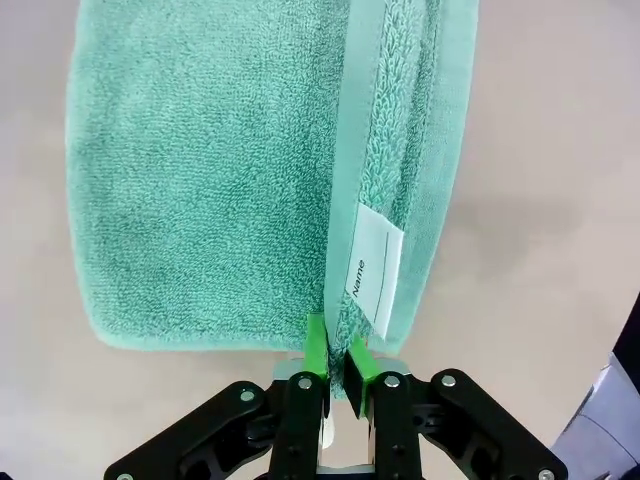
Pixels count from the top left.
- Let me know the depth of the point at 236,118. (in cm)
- Close to 13 cm.
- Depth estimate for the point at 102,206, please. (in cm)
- It's about 14 cm away.
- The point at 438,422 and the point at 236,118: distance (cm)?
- They're about 13 cm apart.
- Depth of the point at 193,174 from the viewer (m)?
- 0.13 m or so.
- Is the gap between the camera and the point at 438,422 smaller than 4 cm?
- No
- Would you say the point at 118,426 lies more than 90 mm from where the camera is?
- Yes
